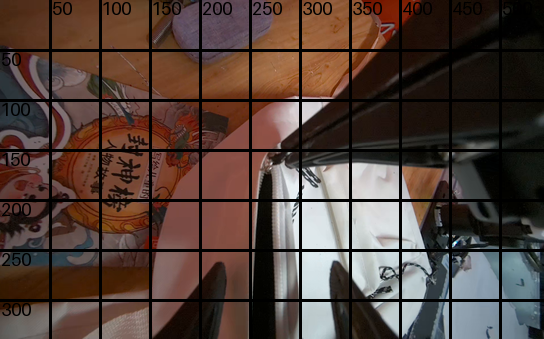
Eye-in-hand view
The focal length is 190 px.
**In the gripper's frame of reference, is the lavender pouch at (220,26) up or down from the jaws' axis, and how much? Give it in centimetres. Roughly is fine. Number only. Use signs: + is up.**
13

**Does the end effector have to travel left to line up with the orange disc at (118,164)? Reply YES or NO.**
YES

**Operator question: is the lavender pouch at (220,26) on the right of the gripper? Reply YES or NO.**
NO

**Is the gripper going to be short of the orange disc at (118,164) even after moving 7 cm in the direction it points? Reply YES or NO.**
YES

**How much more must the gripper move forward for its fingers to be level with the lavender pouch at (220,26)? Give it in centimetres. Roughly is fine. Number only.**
24

